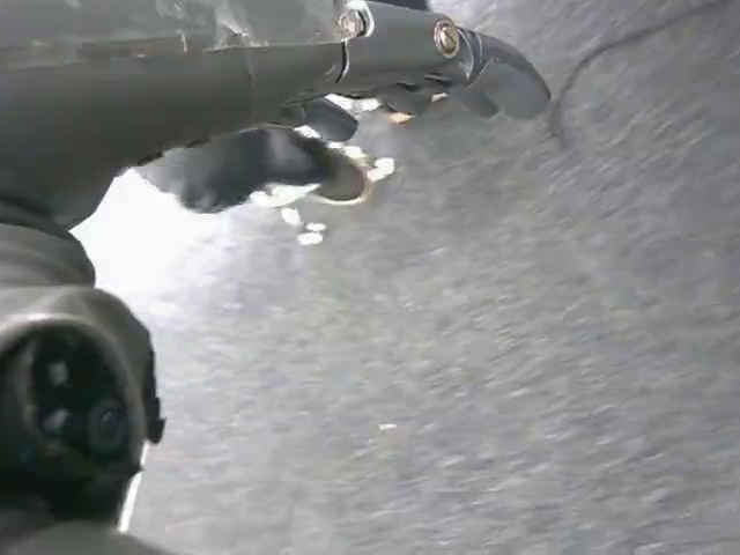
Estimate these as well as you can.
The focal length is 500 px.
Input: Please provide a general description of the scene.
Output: A dark grey robotic hand with jointed fingers extends from the left across the upper part of the view. Beneath it is a mottled grey surface resembling carpet, with a bright glare near the hand and a thin dark line at the upper right. A rounded dark component with what appears to be a lens is visible at the lower left.
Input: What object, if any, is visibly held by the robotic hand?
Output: Nothing visible
Input: Tell me how far into the scene the surface at (345, 323) sits, measured from the camera. Report lengths in millimetres. Answer in JSON.
Output: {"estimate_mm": 831}
Input: Along the viewing direction, how far away is the grey carpet at (619, 348), in millimetres? Answer in JSON.
Output: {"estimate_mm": 541}
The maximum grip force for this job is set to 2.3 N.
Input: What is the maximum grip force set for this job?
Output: The maximum grip force is set to 2.3 N.
Input: How far is it from the grey carpet at (619, 348) over to the surface at (648, 419), in millimetres? Answer in JSON.
Output: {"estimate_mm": 83}
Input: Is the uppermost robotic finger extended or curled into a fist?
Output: Extended
